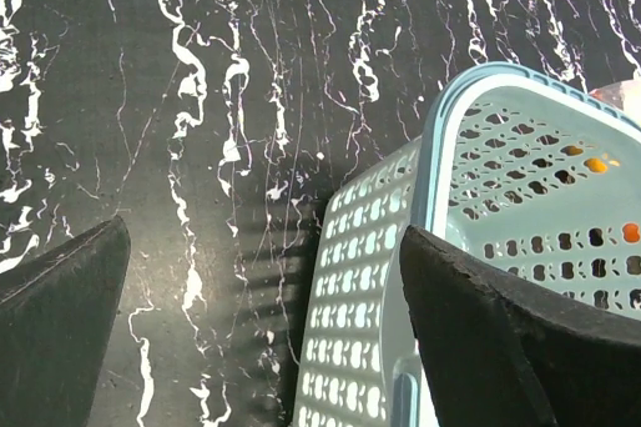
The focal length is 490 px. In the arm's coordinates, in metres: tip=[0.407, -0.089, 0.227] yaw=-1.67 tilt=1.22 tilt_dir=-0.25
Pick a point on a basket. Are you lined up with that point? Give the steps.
Basket: pixel (529, 174)
Spot straight below the gripper: (141, 287)
Error right in the picture ~ 0.254 m
Error up in the picture ~ 0.084 m
Picture right, in the arm's axes = (cos(yaw), sin(yaw)) = (cos(-1.67), sin(-1.67)) = (-0.099, -0.995)
Picture up, in the arm's axes = (-sin(yaw), cos(yaw)) = (0.995, -0.099)
Move = error right * picture right + error up * picture up = 0.254 * (-0.099, -0.995) + 0.084 * (0.995, -0.099) = (0.058, -0.261) m
Target = tip + move = (0.407, -0.089) + (0.058, -0.261) = (0.465, -0.350) m
Length of the move = sqrt(0.058**2 + (-0.261)**2) = 0.267 m
Lined up (within 0.02 m)? 0.267 >= 0.02, so no
